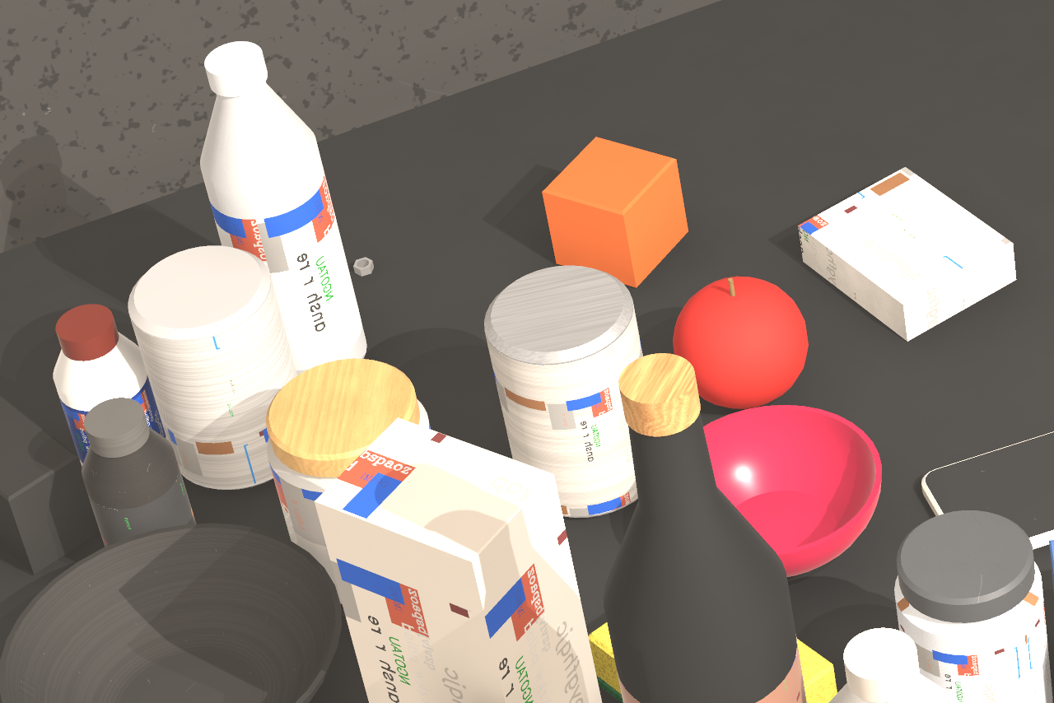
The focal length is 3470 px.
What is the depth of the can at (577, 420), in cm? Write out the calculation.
Physical size ≈ 12.7 cm
Edge pixels: (550, 268), (595, 516)
Size in the image = sqrt((595 - 550)^2 + (516 - 268)^2) = 252 px
Distance from the camera = focal length * physical size / size in the image = 3470 * 12.7 / 252 = 174.9 cm
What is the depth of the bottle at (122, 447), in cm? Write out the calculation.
Physical size ≈ 6.9 cm
Edge pixels: (108, 399), (148, 531)
Size in the image = sqrt((148 - 108)^2 + (531 - 399)^2) = 138 px
Distance from the camera = focal length * physical size / size in the image = 3470 * 6.9 / 138 = 173.5 cm
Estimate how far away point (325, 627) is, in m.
1.67
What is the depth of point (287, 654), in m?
1.69
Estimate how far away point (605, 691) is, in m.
1.65
